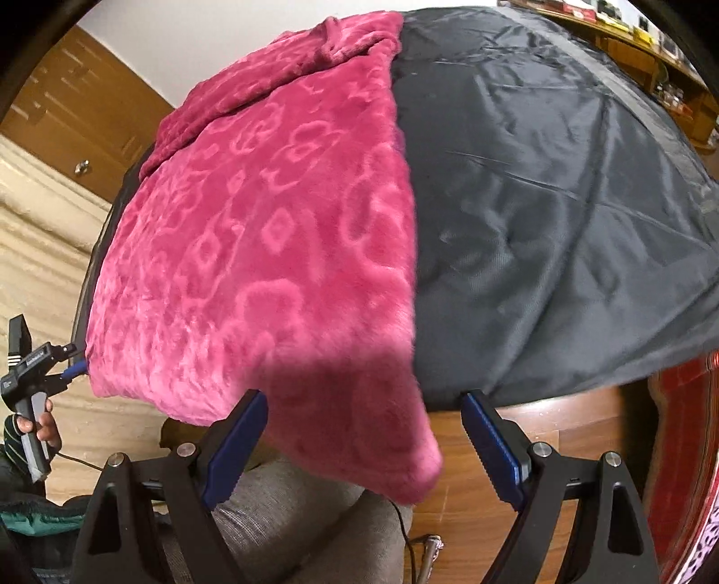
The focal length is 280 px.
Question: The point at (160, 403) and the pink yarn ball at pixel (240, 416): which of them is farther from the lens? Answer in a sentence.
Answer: I don't see any pink yarn ball in this image.

Question: What depth does the camera see the point at (401, 105) at? Answer in a sentence.
Answer: Relative to the camera, the point at (401, 105) sits at a depth of 0.187 m.

Question: the pink embossed fleece at pixel (251, 252) vs the point at (577, 375), which is further away
Answer in a sentence.
Answer: Of the pink embossed fleece at pixel (251, 252) and the point at (577, 375), the one sitting further away is the pink embossed fleece at pixel (251, 252).

Question: Give a pixel on the dark grey sheet, and its distance along the optical axis in m.
Answer: (561, 215), 0.125 m

